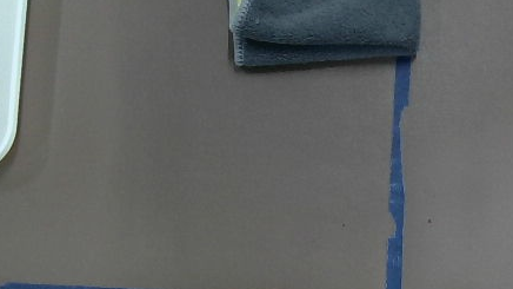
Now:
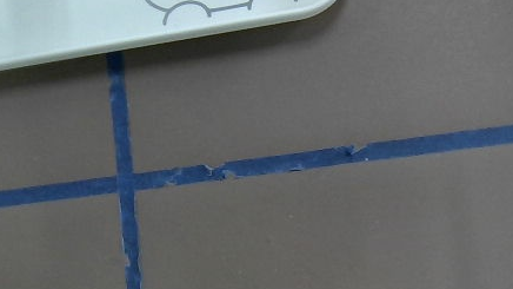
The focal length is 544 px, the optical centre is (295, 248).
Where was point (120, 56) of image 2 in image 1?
out of view
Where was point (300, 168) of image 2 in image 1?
out of view
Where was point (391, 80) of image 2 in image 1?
[33, 234]
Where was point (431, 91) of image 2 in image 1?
[61, 248]
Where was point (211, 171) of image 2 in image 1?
out of view
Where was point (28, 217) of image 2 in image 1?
out of view
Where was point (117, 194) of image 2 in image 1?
out of view
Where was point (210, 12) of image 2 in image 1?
out of view
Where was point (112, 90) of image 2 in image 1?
out of view
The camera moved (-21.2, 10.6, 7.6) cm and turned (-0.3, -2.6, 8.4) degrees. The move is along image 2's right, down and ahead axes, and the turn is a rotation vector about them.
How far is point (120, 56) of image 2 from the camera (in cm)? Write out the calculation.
In image 1: out of view, so can't triangulate
Estimated depth ≈ 32.0 cm
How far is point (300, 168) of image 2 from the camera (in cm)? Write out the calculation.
In image 1: out of view, so can't triangulate
Estimated depth ≈ 30.3 cm
